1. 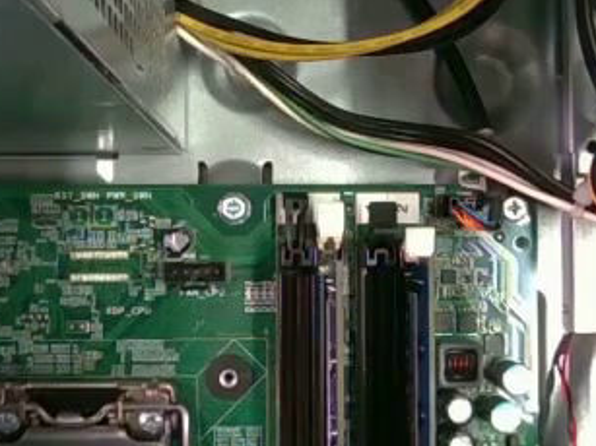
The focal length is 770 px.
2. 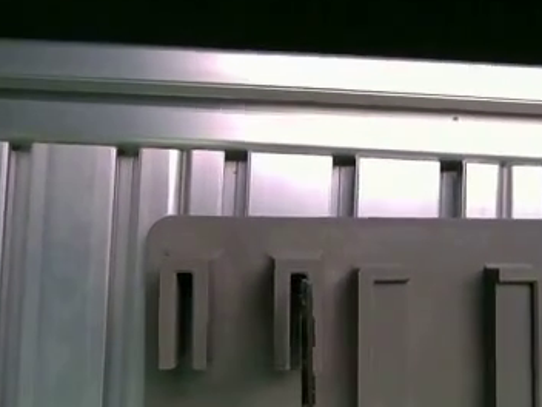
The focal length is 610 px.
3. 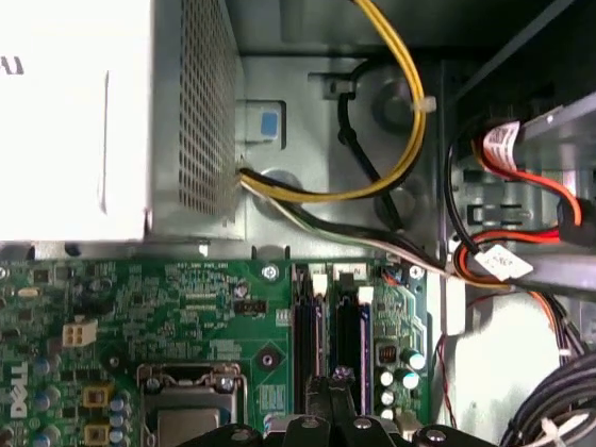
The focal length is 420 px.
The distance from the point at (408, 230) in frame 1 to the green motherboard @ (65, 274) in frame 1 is 88 mm.
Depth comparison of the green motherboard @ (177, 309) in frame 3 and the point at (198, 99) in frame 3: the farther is the green motherboard @ (177, 309) in frame 3.
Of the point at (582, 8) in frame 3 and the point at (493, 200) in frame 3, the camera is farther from the point at (493, 200) in frame 3.
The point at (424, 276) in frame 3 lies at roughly 211 mm from the camera.
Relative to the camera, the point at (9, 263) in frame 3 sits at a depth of 207 mm.
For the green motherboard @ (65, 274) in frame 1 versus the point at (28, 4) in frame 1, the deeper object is the green motherboard @ (65, 274) in frame 1.
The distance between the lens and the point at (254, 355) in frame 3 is 208 mm.
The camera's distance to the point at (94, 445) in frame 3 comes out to 198 mm.
